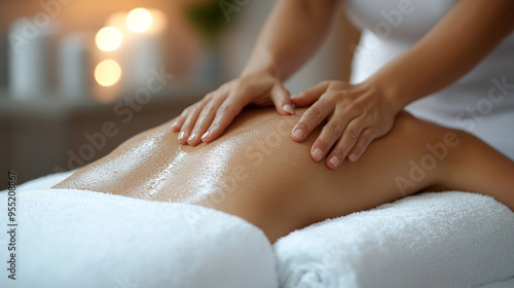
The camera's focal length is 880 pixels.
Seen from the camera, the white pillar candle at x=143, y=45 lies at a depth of 1.7 meters.
